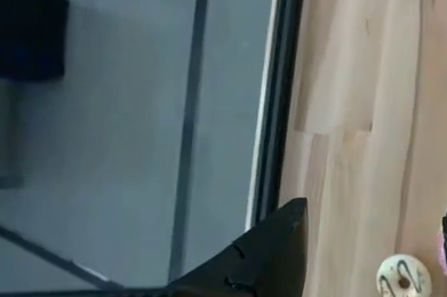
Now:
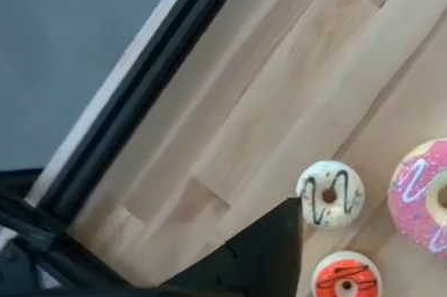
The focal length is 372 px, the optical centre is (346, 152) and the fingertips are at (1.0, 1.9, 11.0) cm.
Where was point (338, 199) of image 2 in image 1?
[410, 283]
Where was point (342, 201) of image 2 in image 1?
[412, 284]
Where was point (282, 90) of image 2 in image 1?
[338, 221]
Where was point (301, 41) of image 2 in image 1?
[334, 181]
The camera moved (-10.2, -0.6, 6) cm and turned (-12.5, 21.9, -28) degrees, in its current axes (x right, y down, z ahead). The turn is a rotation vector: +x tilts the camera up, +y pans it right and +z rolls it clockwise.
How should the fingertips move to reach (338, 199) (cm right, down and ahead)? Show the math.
In image 1: (410, 283)
Lens distortion: small
Corrected for the turn = (410, 283) rotated by (12.5, -21.9, 28) degrees = (222, 182)
Disparity in x = 222 - 338 = -116 px
Pixels from centre = 222 - 346 = -124 px
Depth = (focal length × move right - pixels from centre × move ahead) / disparity = (372 × (-10.2) - (-124) × 6) / (-116) = (-3794.4 - (-744)) / (-116) = -3050.4 / (-116) = 26.3 cm
Right of the camera = (x - centre x) × depth / focal length = (338 - 346) × 26.3 / 372 = -0.6 cm
Down from the camera = (y - centre y) × depth / focal length = (199 - 152) × 26.3 / 372 = 3.3 cm
Offset = (right, down, depth) - fingertips = (-0.6, 3.3, 26.3) - (1.0, 1.9, 11.0) = (-1.6, 1.4, 15.3) cm
If I closed now, would that point be between the fingertips? no
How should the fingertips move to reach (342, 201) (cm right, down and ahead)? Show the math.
In image 1: (412, 284)
Lens distortion: small
Corrected for the turn = (412, 284) rotated by (12.5, -21.9, 28) degrees = (224, 184)
Disparity in x = 224 - 342 = -118 px
Pixels from centre = 224 - 346 = -122 px
Depth = (focal length × move right - pixels from centre × move ahead) / disparity = (372 × (-10.2) - (-122) × 6) / (-118) = (-3794.4 - (-732)) / (-118) = -3062.4 / (-118) = 26.0 cm
Right of the camera = (x - centre x) × depth / focal length = (342 - 346) × 26.0 / 372 = -0.3 cm
Down from the camera = (y - centre y) × depth / focal length = (201 - 152) × 26.0 / 372 = 3.4 cm
Offset = (right, down, depth) - fingertips = (-0.3, 3.4, 26.0) - (1.0, 1.9, 11.0) = (-1.3, 1.5, 15.0) cm
If I closed now, would that point be between the fingertips? no
